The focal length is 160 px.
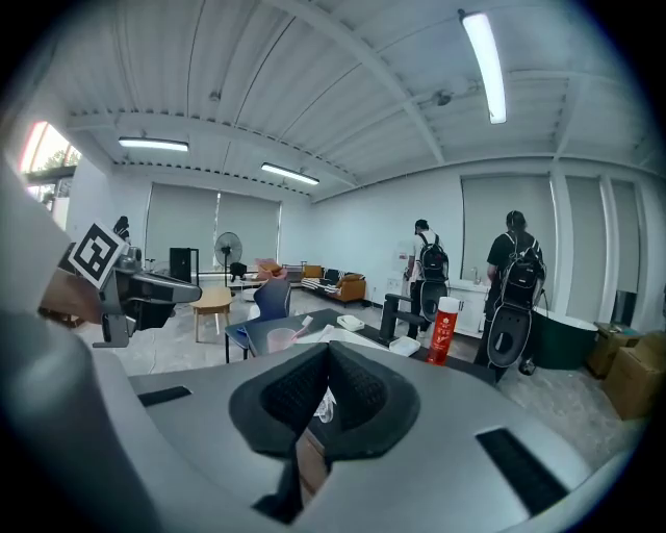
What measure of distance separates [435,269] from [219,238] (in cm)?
406.6

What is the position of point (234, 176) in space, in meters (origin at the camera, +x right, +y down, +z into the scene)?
(-2.421, -2.217, 3.336)

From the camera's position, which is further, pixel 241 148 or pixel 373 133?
pixel 241 148

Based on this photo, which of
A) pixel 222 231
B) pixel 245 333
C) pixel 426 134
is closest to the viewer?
pixel 245 333

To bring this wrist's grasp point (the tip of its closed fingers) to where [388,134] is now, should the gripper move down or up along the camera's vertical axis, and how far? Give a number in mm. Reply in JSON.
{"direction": "up", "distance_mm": 1959}

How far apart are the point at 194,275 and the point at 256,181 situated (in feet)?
9.298

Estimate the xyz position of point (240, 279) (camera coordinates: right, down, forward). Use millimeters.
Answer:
(-2286, 405, 3712)

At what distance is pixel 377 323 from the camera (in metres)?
2.414

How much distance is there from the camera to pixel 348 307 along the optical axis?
10.196ft

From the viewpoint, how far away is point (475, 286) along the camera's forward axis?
162.3 cm

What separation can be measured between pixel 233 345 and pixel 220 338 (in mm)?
252

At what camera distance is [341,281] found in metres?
3.083

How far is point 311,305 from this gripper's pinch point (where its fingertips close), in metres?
3.149

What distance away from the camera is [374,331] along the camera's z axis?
0.632 m

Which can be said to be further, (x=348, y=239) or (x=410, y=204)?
(x=348, y=239)

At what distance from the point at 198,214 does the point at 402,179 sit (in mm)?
4647

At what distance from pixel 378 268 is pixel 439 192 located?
6.105 ft

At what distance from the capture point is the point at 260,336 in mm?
540

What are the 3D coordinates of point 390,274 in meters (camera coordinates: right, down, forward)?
(0.974, 0.170, 2.430)

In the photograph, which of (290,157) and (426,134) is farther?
(290,157)

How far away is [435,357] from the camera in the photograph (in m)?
0.381

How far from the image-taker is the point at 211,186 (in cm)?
306.7

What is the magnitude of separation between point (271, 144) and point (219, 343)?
292.6 centimetres

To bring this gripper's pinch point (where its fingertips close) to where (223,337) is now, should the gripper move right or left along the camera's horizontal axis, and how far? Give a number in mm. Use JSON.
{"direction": "left", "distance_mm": 1300}

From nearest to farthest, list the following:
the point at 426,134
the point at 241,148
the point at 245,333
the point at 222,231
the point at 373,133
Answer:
the point at 245,333 → the point at 426,134 → the point at 373,133 → the point at 241,148 → the point at 222,231

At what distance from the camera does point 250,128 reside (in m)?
1.764

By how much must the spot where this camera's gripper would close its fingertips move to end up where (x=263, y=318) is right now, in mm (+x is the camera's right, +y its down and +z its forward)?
(-601, 445, 1232)
